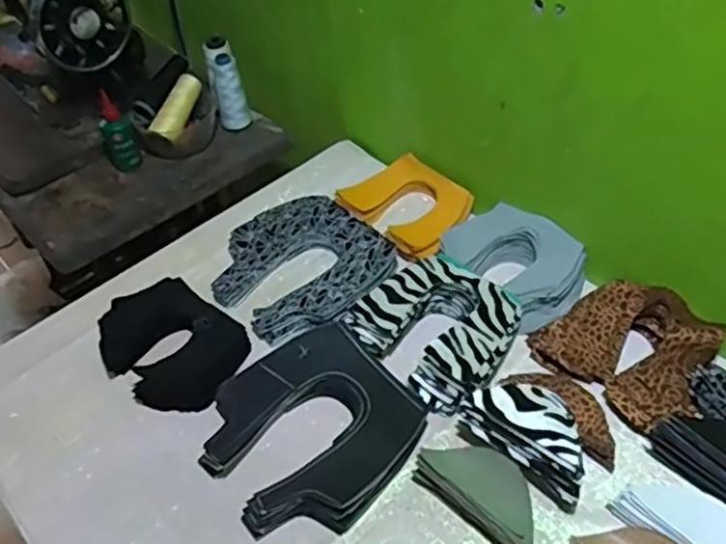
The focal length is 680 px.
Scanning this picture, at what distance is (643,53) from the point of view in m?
0.586

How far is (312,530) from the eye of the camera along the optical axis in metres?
0.596

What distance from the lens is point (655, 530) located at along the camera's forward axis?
1.824ft

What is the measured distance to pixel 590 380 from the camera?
0.679m

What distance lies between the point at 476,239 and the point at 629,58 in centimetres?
26.5

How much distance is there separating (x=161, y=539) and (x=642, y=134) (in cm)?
56.9

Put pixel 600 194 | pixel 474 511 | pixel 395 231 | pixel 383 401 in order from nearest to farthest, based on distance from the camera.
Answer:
pixel 474 511
pixel 383 401
pixel 600 194
pixel 395 231

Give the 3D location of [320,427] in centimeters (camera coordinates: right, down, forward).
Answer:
(-4.2, 15.3, 66.8)

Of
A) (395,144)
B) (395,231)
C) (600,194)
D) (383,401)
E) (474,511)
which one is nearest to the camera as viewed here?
(474,511)

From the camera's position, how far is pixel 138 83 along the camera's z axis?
104.1 cm

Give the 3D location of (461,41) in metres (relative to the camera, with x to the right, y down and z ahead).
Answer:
(0.107, -0.250, 0.738)

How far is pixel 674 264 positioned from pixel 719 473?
8.42 inches

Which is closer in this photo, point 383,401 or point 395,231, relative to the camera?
point 383,401

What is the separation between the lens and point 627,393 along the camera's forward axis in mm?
649

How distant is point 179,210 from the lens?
38.00 inches

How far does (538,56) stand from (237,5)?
595 millimetres

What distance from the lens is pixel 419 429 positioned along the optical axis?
641mm

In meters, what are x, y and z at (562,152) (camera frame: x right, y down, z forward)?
(0.207, -0.124, 0.705)

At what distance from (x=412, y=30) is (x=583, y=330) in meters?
0.394

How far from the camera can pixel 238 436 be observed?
0.655 metres

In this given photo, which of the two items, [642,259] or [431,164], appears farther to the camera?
[431,164]

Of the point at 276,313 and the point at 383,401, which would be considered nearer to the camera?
the point at 383,401

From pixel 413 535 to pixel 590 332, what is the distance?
27.5cm
